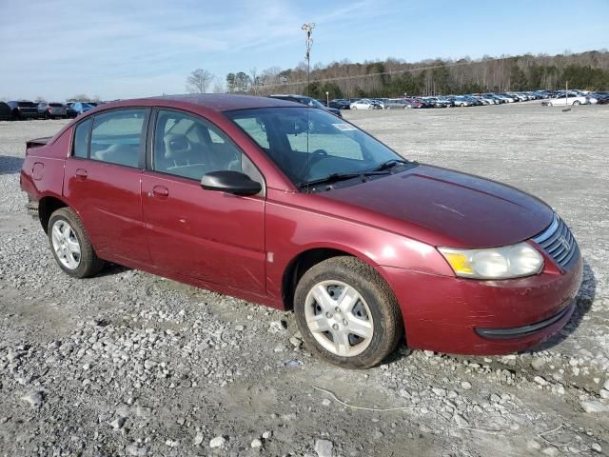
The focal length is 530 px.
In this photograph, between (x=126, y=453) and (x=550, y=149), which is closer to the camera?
(x=126, y=453)

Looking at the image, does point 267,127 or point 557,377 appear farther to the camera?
point 267,127

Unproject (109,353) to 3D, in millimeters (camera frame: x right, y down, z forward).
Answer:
(-1268, 815, 3465)

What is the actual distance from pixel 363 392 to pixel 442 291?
0.72 meters

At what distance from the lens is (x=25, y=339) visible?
3697mm

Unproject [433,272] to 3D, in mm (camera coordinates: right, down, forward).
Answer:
(689, 237, 2844)

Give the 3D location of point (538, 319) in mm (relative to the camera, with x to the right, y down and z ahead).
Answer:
(1288, 501, 2934)

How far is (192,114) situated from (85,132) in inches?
53.6

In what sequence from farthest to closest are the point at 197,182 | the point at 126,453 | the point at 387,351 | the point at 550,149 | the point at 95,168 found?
the point at 550,149 → the point at 95,168 → the point at 197,182 → the point at 387,351 → the point at 126,453

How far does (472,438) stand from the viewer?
258 cm

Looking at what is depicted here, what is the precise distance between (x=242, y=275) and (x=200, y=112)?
4.03 ft

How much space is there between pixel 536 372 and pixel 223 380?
1.86 meters

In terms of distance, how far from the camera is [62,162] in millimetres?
4723

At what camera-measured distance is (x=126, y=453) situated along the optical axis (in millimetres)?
2521

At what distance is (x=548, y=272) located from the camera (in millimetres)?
2965

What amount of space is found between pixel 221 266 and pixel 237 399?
1017 millimetres

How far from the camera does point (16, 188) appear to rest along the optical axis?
9.84m

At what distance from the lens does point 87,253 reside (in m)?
4.68

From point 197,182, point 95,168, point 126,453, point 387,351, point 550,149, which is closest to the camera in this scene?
point 126,453

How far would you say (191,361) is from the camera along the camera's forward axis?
336 centimetres

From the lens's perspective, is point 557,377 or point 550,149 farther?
point 550,149

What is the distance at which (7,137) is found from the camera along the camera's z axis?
74.5ft

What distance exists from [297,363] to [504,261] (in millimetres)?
1385
